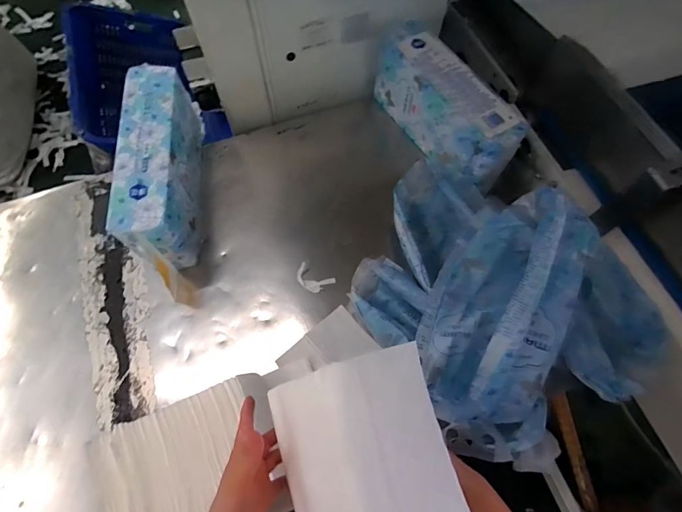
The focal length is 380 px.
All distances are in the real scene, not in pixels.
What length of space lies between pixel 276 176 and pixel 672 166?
81.1cm

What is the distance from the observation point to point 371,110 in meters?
0.905

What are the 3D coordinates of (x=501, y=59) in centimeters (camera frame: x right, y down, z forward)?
(34.8, -42.4, 83.3)

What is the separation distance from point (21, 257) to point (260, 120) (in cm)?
55.4

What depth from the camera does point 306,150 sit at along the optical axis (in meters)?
1.004

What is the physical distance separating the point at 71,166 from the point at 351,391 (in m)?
2.028

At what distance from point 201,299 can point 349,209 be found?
0.441 meters

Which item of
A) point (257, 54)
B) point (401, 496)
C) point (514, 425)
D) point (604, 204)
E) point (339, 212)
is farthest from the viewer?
point (339, 212)

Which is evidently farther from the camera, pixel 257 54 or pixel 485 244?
pixel 257 54

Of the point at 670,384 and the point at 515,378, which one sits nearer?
the point at 515,378

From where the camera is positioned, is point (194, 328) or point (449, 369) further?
point (194, 328)

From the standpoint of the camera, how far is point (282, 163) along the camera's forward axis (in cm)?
102.0

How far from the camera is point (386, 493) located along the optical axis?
0.271 m

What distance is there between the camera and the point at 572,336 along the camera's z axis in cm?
60.7

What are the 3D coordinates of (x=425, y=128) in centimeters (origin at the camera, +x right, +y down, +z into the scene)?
(16.7, -25.4, 76.3)

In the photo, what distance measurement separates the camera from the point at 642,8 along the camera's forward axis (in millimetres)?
717

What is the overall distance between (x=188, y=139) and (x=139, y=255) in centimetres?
24.2

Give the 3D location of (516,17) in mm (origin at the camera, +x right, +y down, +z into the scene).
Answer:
(361, -491, 794)

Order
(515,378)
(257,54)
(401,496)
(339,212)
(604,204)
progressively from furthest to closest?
(339,212) → (257,54) → (604,204) → (515,378) → (401,496)

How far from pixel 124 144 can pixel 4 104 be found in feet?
4.873

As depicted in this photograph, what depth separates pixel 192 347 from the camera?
667mm

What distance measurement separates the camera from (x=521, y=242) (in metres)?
0.599

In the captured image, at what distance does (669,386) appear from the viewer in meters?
0.649
